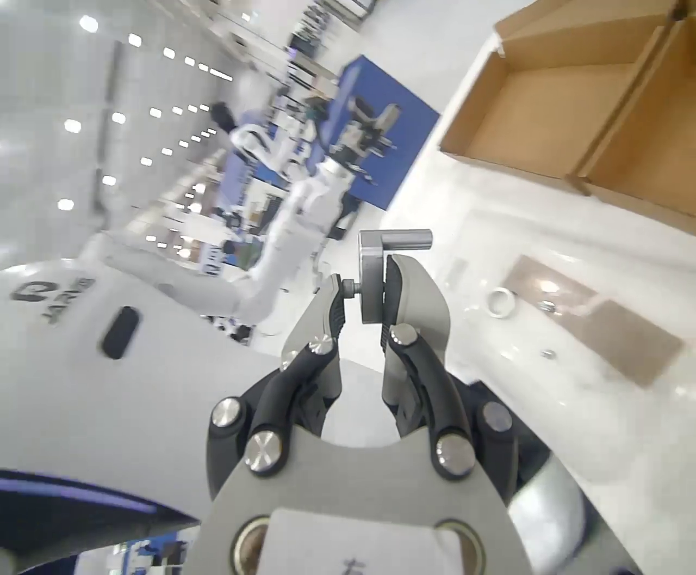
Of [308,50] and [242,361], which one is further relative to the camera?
[308,50]

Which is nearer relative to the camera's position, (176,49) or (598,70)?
(598,70)

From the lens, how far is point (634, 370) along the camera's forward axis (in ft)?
0.88

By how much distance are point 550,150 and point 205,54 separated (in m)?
7.55

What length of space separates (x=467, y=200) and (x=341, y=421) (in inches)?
18.49

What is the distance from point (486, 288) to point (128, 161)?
678.9 cm

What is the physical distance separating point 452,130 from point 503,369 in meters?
0.48

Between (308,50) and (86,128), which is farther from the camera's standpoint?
(308,50)

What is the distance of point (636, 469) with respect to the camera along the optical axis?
9.43 inches

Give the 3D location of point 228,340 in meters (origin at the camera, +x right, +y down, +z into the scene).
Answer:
(-0.189, 0.094, 0.372)

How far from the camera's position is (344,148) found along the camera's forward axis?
0.51 meters

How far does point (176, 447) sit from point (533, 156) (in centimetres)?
62.9

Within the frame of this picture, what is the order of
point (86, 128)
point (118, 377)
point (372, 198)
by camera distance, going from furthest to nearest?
point (86, 128)
point (372, 198)
point (118, 377)

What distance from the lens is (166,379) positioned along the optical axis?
9.90 inches

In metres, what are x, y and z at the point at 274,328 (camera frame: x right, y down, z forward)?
(-1.053, 0.670, 3.301)

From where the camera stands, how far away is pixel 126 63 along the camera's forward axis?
4059mm

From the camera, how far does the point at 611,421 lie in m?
0.27

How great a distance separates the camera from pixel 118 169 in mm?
4639

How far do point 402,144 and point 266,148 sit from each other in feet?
3.50

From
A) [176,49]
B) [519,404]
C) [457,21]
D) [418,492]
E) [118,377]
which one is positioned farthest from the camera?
[176,49]

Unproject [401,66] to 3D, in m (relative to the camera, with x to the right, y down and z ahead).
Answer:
(0.460, -2.284, 2.787)

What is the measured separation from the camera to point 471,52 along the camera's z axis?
1.84m

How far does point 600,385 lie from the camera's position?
0.945 ft
